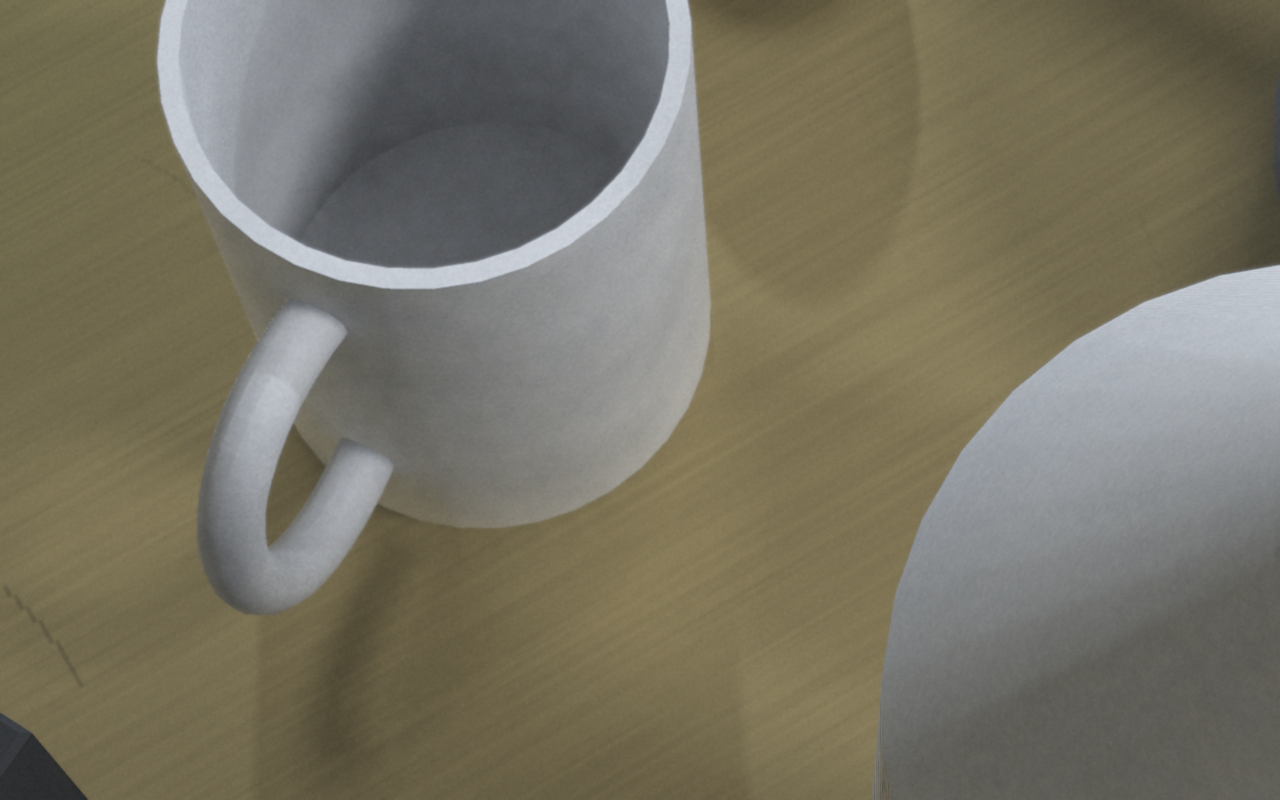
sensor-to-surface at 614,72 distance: 54 centimeters
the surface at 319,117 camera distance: 55 centimeters
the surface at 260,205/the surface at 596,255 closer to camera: The surface at 596,255
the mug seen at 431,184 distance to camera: 57 centimeters
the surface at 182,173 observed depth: 58 centimeters
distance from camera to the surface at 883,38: 58 centimeters
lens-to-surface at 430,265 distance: 57 centimeters
